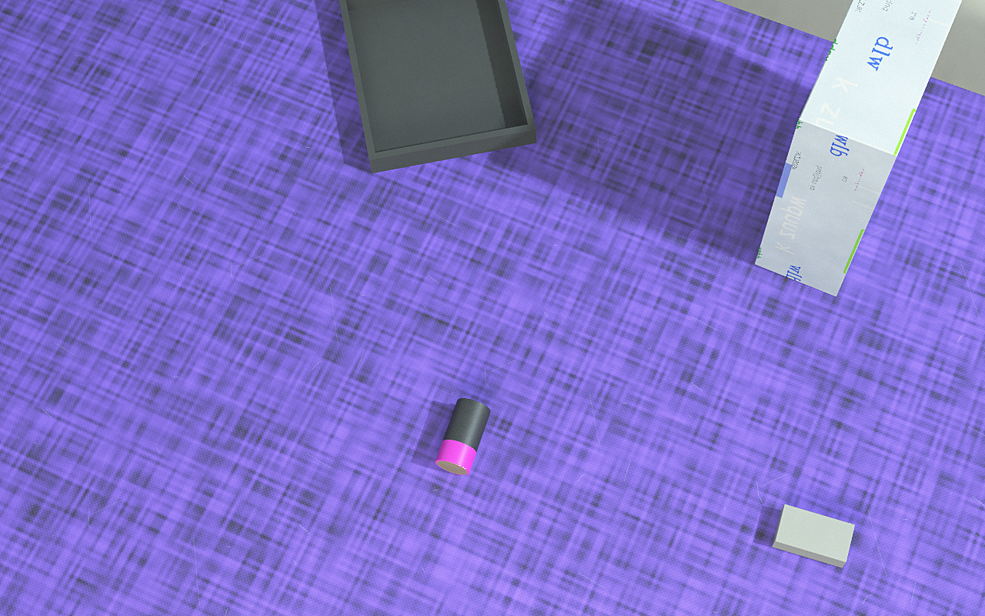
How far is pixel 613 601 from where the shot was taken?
3.532 feet

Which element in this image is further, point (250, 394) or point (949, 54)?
point (949, 54)

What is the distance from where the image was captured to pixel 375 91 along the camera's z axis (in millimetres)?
1249

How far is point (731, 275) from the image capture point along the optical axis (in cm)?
117.7

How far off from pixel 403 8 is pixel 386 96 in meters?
0.086

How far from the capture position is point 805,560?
108.5 cm

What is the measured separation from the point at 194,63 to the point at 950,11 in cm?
60.5

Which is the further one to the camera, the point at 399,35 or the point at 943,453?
the point at 399,35

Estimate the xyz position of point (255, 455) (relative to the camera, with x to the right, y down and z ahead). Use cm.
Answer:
(-17.4, 10.8, 112.7)

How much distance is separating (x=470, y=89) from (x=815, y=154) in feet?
1.112

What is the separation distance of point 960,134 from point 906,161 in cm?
5.2

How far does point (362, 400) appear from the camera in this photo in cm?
114.3

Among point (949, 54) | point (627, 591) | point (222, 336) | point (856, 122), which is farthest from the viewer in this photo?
point (949, 54)

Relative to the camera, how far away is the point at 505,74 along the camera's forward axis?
4.109ft

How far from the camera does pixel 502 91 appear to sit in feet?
4.088

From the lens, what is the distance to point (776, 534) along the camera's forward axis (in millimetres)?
1077

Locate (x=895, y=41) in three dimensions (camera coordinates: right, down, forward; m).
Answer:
(0.264, -0.175, 1.005)
